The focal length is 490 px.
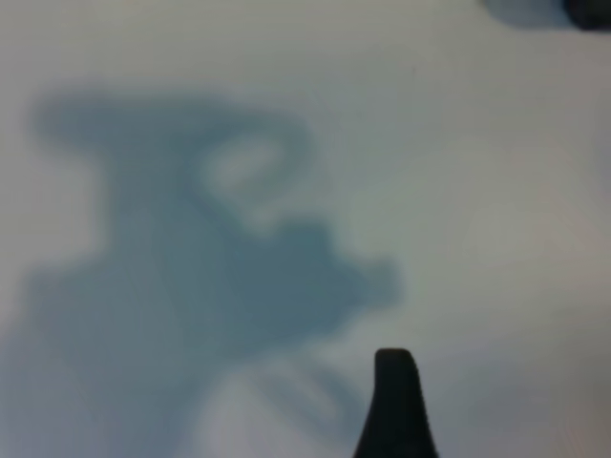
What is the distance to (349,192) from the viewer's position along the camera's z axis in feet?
0.777

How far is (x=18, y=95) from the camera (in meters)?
0.237

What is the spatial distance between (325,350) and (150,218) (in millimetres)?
102

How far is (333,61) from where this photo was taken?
24.5 centimetres

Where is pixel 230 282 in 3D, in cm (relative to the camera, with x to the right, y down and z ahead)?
(-3.7, 3.1, 22.8)

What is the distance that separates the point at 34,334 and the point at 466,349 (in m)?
0.196

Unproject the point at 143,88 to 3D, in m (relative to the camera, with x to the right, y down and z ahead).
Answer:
(-0.081, -0.062, 0.239)

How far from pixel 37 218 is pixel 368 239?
0.154 metres

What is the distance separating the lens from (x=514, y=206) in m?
0.239

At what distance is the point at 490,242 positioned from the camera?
236mm

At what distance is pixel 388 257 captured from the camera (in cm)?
23.3

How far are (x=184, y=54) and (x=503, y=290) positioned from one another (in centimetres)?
19.0

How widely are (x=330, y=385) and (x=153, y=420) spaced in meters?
0.080

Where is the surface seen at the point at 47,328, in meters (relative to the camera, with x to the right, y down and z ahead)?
(-0.119, 0.051, 0.223)

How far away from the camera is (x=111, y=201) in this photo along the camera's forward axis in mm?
232

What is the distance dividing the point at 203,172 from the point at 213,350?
83 millimetres

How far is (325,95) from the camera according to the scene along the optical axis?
0.795ft

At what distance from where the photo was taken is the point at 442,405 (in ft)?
0.738
